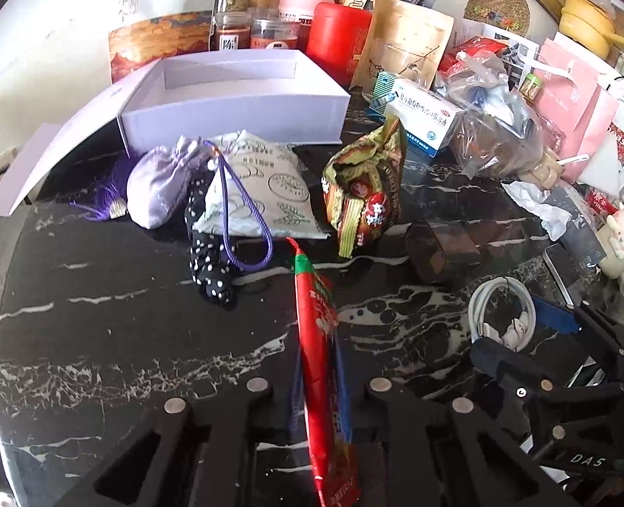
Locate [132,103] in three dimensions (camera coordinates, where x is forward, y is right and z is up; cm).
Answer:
(19.5, -18.1, 15.2)

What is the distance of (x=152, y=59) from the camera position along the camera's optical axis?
0.285 metres

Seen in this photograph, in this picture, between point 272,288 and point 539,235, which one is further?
point 539,235

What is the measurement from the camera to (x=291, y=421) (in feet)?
0.205

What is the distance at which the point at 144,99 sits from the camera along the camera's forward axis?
9.10 inches

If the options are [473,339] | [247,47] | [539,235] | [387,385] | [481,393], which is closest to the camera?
[387,385]

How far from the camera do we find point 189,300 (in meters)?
0.155

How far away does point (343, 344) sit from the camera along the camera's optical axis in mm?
96

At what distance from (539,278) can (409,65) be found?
0.333m

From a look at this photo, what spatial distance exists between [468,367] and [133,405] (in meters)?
0.216

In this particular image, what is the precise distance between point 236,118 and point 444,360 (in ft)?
0.860

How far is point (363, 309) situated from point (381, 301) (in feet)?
0.049

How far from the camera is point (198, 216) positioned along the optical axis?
16.1cm

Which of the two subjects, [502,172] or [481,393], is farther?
[502,172]

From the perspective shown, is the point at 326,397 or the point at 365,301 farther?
the point at 365,301

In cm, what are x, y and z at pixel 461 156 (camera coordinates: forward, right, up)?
(30.2, 19.7, 13.0)

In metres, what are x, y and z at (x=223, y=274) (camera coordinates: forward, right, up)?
(0.147, -0.050, -0.012)

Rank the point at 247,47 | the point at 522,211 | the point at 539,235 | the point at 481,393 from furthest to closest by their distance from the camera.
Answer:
the point at 247,47
the point at 522,211
the point at 539,235
the point at 481,393

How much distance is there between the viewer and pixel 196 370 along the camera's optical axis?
0.131 metres

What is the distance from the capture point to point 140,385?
0.118 m

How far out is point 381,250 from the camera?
0.203m

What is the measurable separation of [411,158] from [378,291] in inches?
7.85

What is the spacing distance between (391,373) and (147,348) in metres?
0.148
